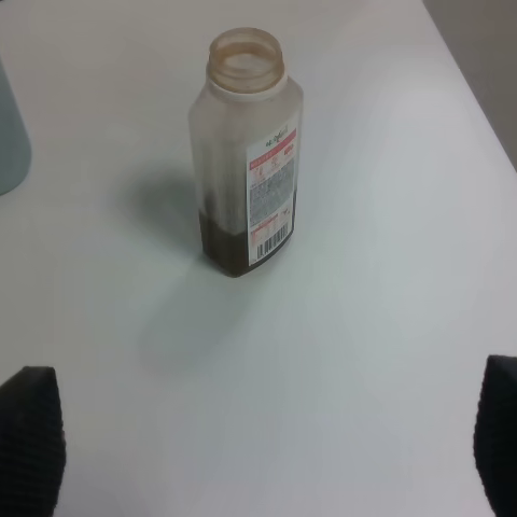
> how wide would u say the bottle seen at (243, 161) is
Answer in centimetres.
6.1 cm, roughly.
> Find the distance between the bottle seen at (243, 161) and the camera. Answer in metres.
Its depth is about 0.339 m.
